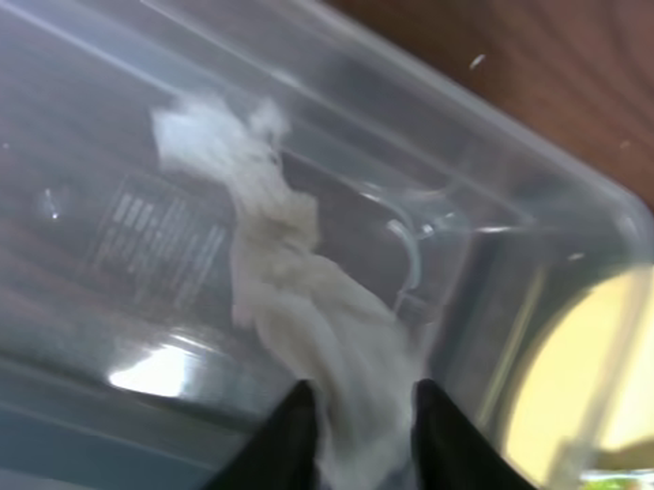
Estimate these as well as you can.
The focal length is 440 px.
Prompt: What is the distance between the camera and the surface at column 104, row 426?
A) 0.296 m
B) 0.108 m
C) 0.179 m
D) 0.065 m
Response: C) 0.179 m

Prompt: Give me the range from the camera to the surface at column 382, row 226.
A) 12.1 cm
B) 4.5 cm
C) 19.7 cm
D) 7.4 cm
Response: C) 19.7 cm

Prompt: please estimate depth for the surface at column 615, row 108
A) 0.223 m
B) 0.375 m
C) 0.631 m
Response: A) 0.223 m

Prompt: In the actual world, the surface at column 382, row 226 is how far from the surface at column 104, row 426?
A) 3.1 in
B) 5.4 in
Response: B) 5.4 in

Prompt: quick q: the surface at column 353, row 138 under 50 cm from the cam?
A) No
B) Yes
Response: B) Yes

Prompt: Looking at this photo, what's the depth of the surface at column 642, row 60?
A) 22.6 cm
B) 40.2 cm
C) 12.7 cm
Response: A) 22.6 cm

